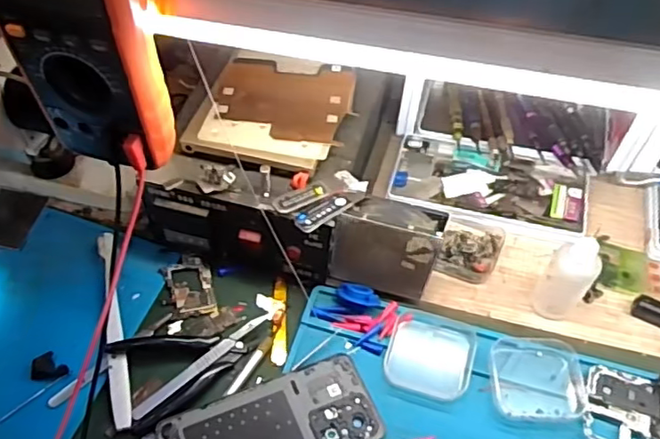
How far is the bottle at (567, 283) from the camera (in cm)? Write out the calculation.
Edge pixels: (590, 236), (548, 319)
Actual size ≈ 7.2 cm
Size in the image = √((590 − 548)² + (319 − 236)²) = 93 px
Focal length ≈ 580 px
Distance = focal length × actual size ÷ size in the image = 580 × 7.2 ÷ 93 = 44.9 cm
